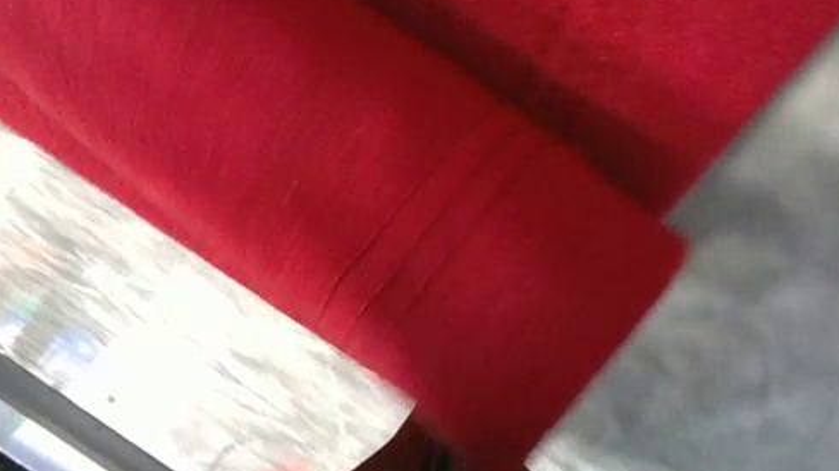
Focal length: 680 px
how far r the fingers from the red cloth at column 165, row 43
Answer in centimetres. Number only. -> 8.8
